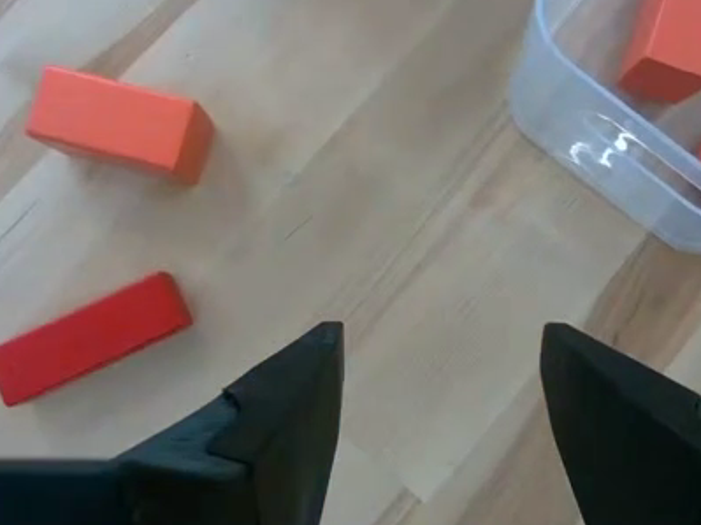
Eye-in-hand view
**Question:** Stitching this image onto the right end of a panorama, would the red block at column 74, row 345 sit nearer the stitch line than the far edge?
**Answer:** Yes

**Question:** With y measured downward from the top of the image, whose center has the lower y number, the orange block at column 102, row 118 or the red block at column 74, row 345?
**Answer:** The orange block

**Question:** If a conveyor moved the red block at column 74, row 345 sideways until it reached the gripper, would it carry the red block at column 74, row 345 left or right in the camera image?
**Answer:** Right

